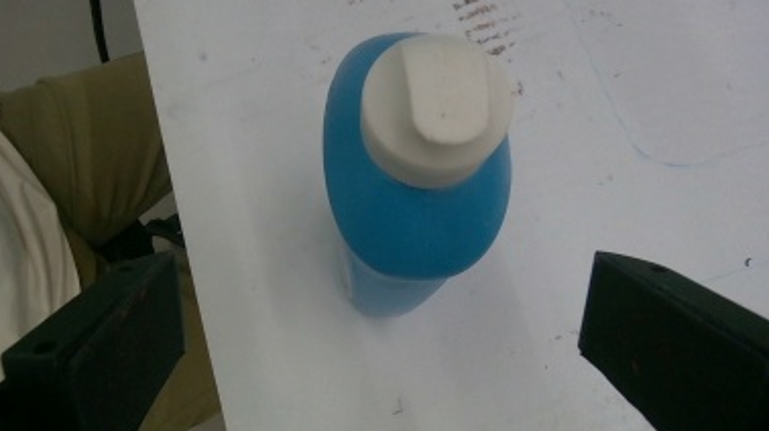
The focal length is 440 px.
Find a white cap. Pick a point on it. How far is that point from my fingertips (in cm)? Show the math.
Where the fingertips would meet: at (374, 269), depth ≈ 11.2 cm
White cap: at (436, 104), depth ≈ 8.8 cm
Ahead = object depth - fingertip depth = 8.8 - 11.2 = -2.4 cm
Right of the fingertips ≈ 1.1 cm
Down from the fingertips ≈ -3.4 cm
Total distance = √(ahead² + right² + down²) = √((-2.4)² + 1.1² + (-3.4)²) = 4.3 cm
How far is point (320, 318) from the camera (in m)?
0.274
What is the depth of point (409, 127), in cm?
9.1
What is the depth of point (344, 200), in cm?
11.8
